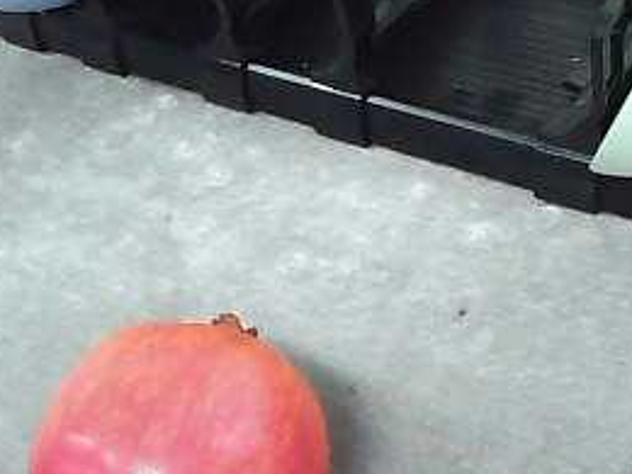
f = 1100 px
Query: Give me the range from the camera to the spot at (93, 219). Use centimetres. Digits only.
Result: 42.3
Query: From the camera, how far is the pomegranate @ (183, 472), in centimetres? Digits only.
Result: 26.5
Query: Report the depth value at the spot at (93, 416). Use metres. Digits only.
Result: 0.275
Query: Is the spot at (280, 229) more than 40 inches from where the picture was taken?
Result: No.
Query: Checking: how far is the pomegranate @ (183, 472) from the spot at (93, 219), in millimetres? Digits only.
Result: 178
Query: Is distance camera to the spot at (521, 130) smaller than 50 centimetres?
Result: Yes.
